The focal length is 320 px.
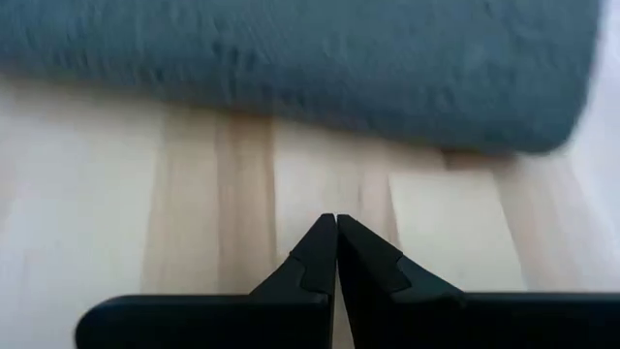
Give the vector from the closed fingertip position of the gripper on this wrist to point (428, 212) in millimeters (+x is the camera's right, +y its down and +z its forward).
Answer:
(35, -4, 12)

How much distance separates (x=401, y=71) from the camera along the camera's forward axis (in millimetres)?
111

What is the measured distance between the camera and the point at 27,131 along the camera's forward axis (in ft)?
0.383

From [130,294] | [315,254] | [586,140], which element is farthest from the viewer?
[586,140]

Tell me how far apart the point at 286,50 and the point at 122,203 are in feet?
0.256

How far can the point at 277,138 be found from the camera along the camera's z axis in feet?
0.415

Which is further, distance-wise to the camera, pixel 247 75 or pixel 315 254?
pixel 247 75

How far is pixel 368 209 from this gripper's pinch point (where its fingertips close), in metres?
0.016

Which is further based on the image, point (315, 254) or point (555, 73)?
point (555, 73)

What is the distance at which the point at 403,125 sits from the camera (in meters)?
0.120

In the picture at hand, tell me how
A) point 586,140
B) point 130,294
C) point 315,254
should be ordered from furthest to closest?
point 586,140 → point 130,294 → point 315,254

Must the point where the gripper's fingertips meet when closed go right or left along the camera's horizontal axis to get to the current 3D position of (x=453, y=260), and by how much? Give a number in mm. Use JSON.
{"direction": "right", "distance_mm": 42}

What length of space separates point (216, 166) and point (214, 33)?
0.046 meters

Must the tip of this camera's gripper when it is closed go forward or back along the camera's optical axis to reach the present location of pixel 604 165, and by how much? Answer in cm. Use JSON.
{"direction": "forward", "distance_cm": 3.0}

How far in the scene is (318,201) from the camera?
0.387 feet

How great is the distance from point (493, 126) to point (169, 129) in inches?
4.92

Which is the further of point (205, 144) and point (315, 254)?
point (205, 144)

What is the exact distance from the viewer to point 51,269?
0.100m

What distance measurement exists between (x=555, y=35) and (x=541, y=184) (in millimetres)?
58

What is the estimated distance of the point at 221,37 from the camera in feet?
0.340

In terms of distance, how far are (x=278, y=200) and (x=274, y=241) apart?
15mm

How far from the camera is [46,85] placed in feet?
0.408

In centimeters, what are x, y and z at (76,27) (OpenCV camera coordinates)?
(-7.8, -4.9, 10.3)

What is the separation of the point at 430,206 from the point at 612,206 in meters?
0.081

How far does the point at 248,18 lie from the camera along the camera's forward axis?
4.08 inches

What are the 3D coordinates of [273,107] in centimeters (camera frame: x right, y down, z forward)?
(-1.4, -2.6, 11.8)

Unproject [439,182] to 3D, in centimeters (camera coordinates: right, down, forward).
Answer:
(5.2, 0.3, 12.6)
